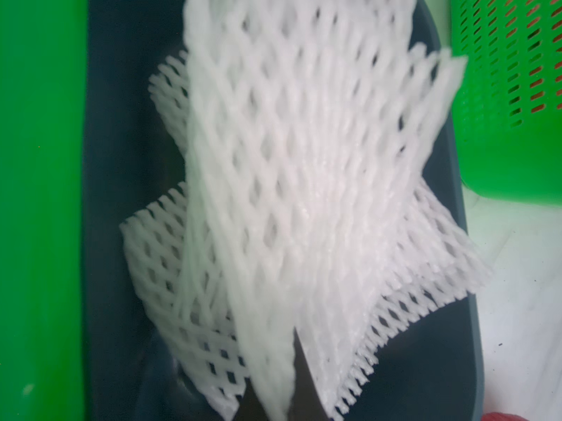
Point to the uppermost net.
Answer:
(293, 182)

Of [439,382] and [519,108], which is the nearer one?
[439,382]

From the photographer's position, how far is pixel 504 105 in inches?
5.94

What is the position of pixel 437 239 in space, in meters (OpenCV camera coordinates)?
(0.068, 0.012, 0.104)

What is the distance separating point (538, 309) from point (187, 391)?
307 mm

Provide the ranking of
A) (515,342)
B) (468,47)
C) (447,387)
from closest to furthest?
(447,387), (468,47), (515,342)

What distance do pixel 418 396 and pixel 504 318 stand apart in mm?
153

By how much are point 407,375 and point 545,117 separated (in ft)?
0.495

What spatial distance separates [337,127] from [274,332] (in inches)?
2.42

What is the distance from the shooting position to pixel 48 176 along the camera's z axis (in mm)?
54

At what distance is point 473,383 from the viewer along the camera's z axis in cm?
11.0

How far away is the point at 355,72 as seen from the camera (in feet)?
0.240

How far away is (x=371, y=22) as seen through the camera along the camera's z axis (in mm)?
76

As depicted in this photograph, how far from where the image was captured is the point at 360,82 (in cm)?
7.4

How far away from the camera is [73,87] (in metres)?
0.059

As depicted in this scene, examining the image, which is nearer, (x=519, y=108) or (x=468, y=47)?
(x=519, y=108)

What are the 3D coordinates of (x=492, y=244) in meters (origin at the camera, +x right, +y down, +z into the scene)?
(0.189, 0.028, 0.211)

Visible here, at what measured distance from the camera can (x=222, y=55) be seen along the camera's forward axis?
61 millimetres
